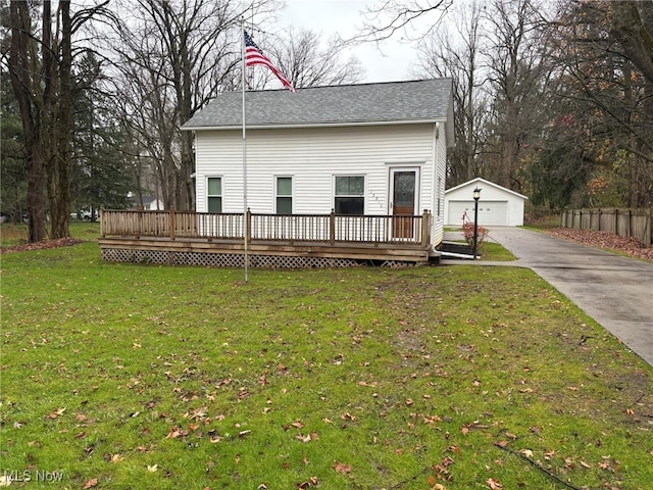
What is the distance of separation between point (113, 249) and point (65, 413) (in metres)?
9.90

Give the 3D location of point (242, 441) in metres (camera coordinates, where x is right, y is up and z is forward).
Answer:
(-0.65, -1.51, 3.18)

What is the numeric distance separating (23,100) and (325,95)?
13.3m

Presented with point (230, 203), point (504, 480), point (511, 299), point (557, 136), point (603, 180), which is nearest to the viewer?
point (504, 480)

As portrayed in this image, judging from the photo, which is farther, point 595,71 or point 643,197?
point 643,197

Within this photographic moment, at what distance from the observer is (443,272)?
9.96 meters

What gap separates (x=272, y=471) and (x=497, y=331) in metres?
3.89

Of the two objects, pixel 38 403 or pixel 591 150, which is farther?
pixel 591 150

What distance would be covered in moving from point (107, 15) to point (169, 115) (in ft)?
33.5

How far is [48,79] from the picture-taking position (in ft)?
52.1

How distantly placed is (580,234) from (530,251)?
32.7 feet

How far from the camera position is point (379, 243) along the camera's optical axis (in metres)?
10.8

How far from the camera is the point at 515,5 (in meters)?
9.73

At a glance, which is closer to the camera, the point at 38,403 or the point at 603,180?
the point at 38,403

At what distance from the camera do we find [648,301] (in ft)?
22.5

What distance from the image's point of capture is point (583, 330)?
217 inches

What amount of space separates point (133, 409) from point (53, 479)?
909 mm

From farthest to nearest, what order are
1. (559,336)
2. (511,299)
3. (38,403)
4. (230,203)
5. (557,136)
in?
(557,136), (230,203), (511,299), (559,336), (38,403)

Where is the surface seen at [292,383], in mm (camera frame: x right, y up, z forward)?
(-345, -1395, 4184)

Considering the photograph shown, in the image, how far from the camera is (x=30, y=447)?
3.13 meters

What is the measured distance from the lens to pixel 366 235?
1117 centimetres

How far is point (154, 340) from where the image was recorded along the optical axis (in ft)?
17.9

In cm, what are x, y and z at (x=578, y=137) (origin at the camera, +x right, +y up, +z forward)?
(986, 422, 1625)
